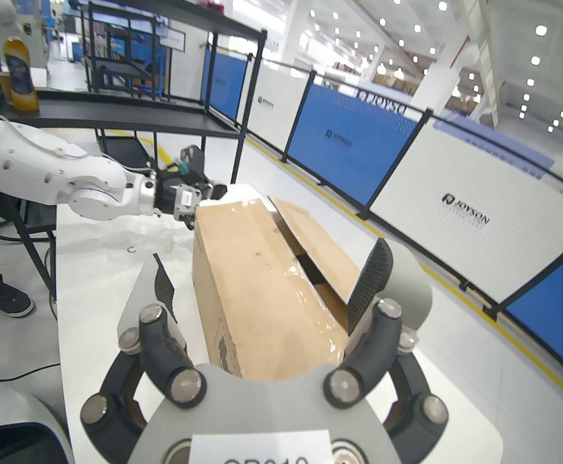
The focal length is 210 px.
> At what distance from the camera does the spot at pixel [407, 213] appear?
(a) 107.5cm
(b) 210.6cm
b
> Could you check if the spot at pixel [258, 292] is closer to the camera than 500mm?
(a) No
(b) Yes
b
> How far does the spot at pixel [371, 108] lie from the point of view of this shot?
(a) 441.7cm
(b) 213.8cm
b
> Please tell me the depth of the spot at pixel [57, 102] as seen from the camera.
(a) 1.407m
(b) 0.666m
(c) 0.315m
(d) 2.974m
b
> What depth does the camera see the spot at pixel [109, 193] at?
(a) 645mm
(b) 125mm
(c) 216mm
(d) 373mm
d
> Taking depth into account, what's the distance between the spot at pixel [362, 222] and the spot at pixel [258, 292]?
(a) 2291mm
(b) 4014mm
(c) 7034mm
a
